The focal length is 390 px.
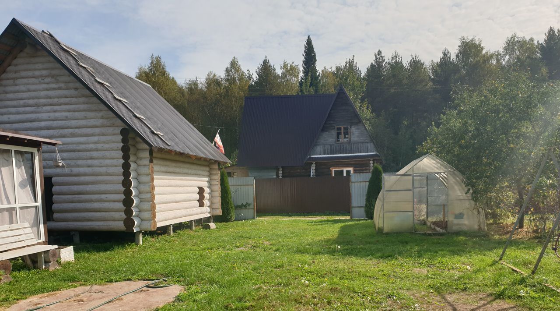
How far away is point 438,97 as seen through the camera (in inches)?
1901

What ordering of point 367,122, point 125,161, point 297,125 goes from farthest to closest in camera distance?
point 367,122, point 297,125, point 125,161

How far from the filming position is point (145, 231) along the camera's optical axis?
1317 cm

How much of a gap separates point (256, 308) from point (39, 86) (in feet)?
33.7

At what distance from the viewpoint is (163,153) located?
12422 millimetres

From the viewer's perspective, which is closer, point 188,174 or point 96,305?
point 96,305

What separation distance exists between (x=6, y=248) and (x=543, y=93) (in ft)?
48.6

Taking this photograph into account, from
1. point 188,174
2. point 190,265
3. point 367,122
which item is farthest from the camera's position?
point 367,122

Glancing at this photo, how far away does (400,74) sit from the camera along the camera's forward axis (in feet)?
161

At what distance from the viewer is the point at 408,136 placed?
1668 inches

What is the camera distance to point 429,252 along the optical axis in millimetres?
9430

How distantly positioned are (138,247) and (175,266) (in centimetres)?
337

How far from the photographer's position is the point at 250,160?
26.5 metres

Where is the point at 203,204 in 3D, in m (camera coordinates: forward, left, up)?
(16.52, 3.27, -2.08)

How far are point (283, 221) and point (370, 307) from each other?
12412 mm

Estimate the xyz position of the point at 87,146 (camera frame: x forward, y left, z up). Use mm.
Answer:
(11461, 5699, 278)

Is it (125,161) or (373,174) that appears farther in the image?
(373,174)

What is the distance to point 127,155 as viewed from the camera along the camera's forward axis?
1110 cm

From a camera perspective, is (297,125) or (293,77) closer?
(297,125)

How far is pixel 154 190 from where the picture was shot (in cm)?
1157

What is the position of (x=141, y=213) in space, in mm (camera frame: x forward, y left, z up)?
(11344, 4040, -1697)

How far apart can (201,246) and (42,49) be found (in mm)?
7374

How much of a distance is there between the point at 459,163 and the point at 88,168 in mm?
12071
